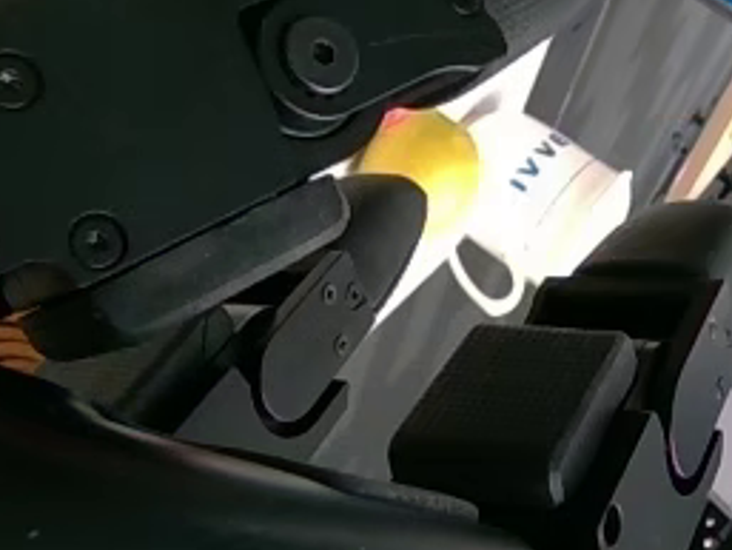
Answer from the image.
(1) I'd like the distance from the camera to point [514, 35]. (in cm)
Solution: 9.7
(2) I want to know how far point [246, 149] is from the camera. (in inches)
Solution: 3.3
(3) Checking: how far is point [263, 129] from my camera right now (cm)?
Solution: 8.5
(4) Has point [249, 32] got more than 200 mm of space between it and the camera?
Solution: no
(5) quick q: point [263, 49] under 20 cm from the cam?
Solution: yes
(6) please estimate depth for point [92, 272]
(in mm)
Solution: 80
